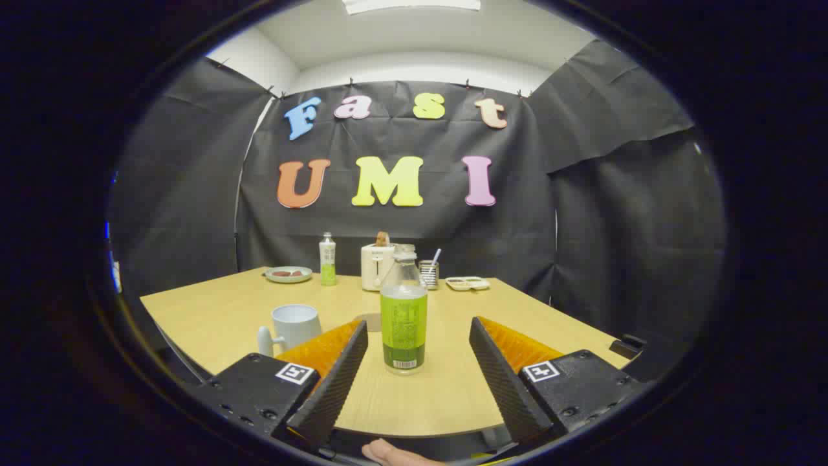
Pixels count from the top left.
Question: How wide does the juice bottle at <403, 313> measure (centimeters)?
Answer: 5.8 cm

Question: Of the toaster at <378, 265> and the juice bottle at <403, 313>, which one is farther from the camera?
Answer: The toaster

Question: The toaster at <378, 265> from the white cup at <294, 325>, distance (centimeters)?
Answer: 45.5 cm

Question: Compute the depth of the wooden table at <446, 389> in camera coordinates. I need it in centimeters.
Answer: 20.1 cm

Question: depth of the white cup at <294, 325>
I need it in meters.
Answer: 0.227 m

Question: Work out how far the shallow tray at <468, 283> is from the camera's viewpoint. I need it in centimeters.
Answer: 74.0 cm

